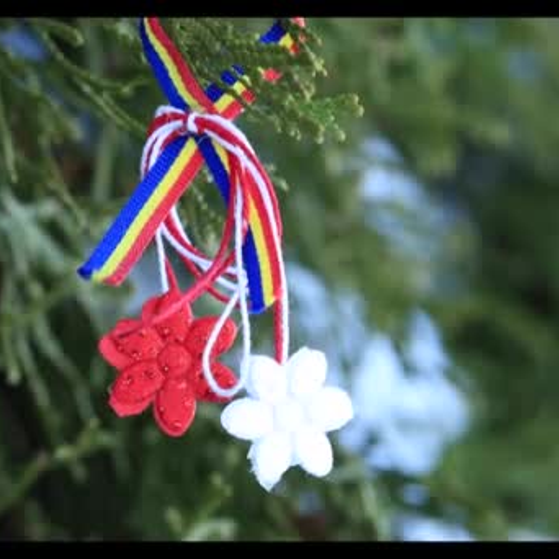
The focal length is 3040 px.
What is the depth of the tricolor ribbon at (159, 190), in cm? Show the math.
Edges: (145, 17), (228, 397)
Real span ≈ 6.3 cm
Span in the image = sqrt((228 - 145)^2 + (397 - 17)^2) = 389 px
Depth = focal length * real span / span in the image = 3040 * 6.3 / 389 = 49.2 cm
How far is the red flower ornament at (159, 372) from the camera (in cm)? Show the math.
Edges: (173, 289), (173, 437)
Real span ≈ 2.4 cm
Span in the image = 437 - 289 = 148 px
Depth = focal length * real span / span in the image = 3040 * 2.4 / 148 = 49.3 cm
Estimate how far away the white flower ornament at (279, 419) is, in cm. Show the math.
Edges: (267, 355), (267, 491)
Real span ≈ 2.1 cm
Span in the image = 491 - 355 = 136 px
Depth = focal length * real span / span in the image = 3040 * 2.1 / 136 = 46.9 cm
